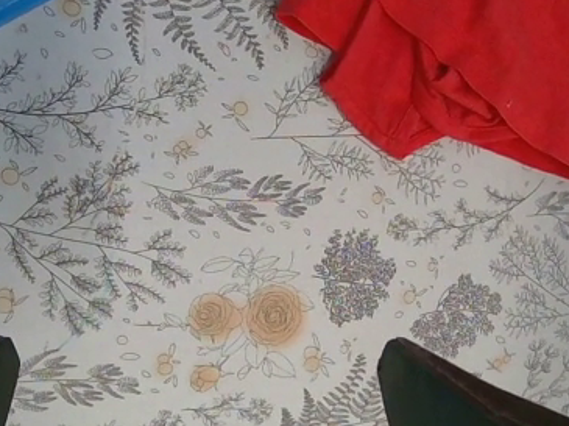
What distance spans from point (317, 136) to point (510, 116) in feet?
0.42

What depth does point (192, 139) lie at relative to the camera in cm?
34.9

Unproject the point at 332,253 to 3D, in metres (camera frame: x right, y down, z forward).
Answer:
(0.030, 0.026, 0.392)

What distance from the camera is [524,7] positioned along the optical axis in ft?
1.32

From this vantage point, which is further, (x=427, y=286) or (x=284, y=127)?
(x=427, y=286)

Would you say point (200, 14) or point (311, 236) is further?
point (311, 236)

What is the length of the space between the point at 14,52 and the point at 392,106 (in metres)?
0.22

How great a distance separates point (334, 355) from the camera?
39.9 cm

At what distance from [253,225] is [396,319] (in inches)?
4.86

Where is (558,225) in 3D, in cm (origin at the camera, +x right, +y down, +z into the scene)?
(19.8, 1.0, 46.6)

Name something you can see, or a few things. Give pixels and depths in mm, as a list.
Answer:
- crumpled red cloth (488, 2): 388 mm

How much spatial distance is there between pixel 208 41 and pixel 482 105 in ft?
0.58

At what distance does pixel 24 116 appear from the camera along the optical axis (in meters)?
0.31

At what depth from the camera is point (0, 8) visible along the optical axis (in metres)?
0.19

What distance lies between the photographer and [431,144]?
0.41 meters

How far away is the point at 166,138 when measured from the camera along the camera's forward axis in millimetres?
343

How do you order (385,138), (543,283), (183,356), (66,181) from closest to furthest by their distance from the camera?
(66,181), (183,356), (385,138), (543,283)

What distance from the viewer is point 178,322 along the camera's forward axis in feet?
1.16
